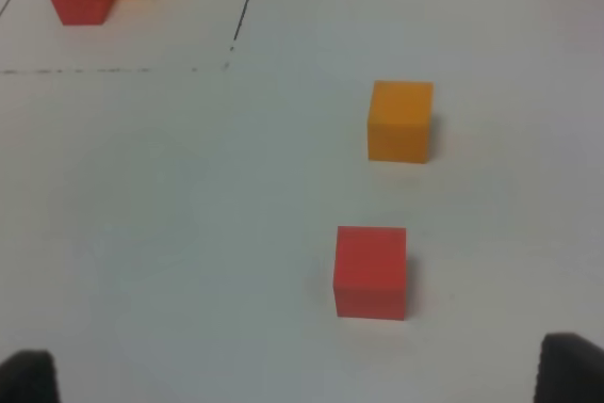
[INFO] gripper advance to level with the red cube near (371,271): 222 mm.
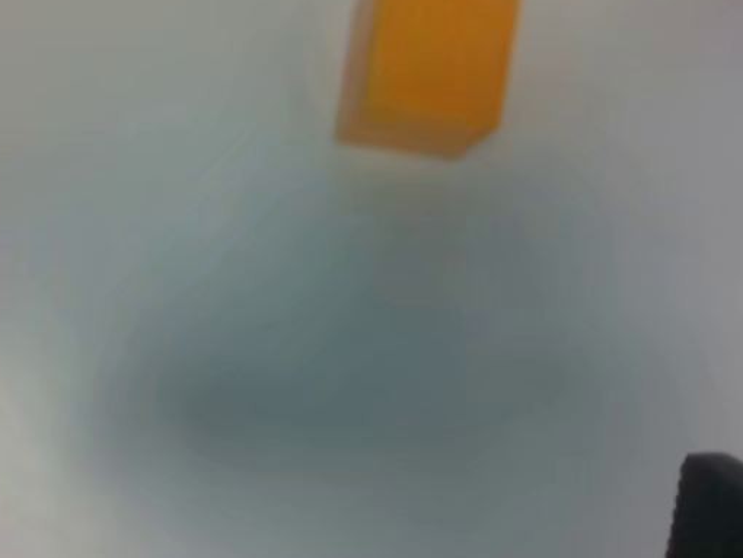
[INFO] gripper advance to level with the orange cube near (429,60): 138 mm.
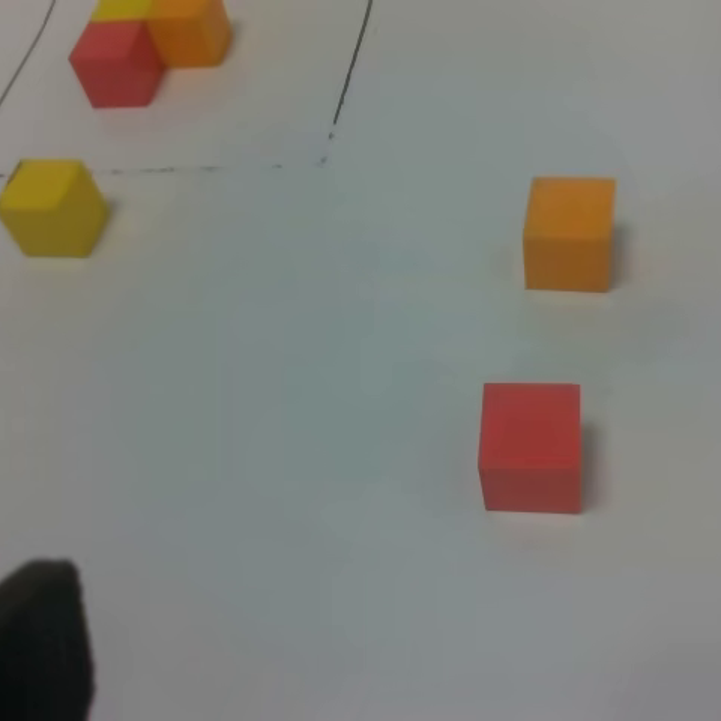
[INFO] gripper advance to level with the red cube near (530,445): 223 mm.
